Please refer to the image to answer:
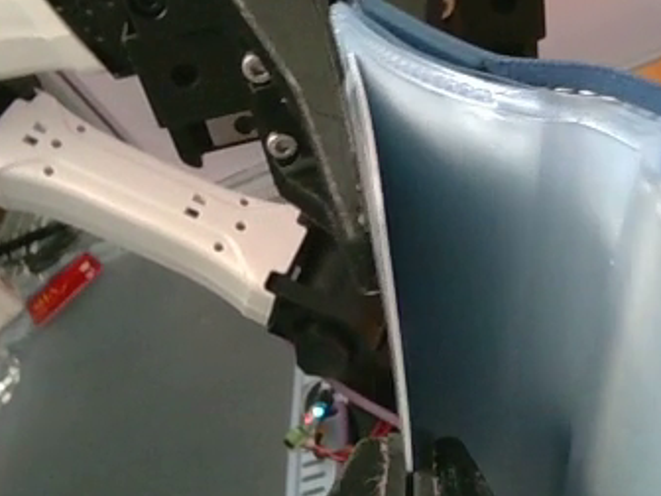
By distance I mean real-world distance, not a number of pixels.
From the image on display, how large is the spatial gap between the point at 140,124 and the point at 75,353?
232mm

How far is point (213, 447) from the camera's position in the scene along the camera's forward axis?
0.618 meters

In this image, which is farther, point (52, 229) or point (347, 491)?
point (52, 229)

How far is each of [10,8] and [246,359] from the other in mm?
387

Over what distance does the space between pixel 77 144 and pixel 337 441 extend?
0.855ft

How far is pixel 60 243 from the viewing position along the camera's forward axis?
36.95 inches

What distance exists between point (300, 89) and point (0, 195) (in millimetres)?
386

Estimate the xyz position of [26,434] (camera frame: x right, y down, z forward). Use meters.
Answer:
(-0.276, 0.169, 0.745)

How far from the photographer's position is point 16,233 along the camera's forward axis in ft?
3.356

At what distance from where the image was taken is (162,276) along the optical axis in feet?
2.607

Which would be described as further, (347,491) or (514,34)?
(514,34)

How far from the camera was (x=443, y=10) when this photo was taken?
0.536 feet

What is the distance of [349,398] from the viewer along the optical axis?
530 millimetres

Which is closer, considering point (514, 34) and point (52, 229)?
point (514, 34)

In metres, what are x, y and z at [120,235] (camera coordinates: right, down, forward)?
(-0.123, -0.008, 0.474)

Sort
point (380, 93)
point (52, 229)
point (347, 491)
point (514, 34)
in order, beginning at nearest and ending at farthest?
point (347, 491), point (380, 93), point (514, 34), point (52, 229)

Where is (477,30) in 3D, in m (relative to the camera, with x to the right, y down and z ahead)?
(0.037, -0.054, 0.188)

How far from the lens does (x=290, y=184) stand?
0.171 metres

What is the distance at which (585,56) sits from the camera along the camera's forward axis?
71.8 cm

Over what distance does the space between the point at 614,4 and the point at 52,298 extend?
646 mm

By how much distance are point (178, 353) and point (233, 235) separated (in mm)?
275

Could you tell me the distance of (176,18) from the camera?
0.177m

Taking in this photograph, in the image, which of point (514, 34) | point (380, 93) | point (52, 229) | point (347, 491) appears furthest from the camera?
point (52, 229)
